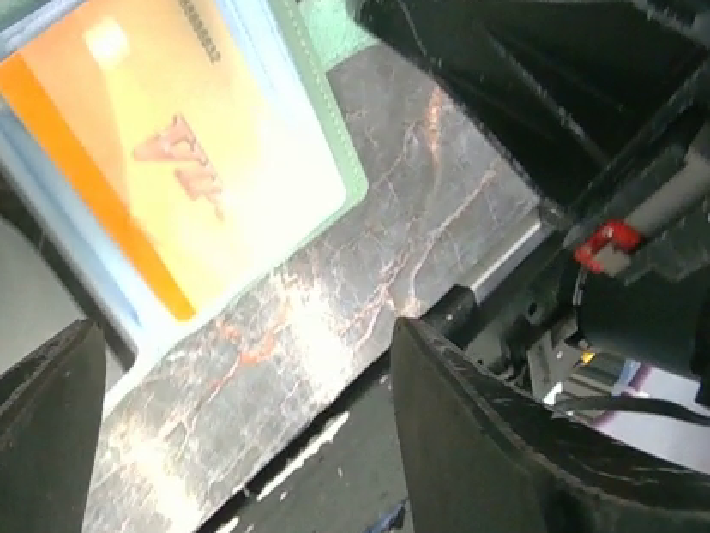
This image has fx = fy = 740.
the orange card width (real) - 2.1 in
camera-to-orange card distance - 7.7 in
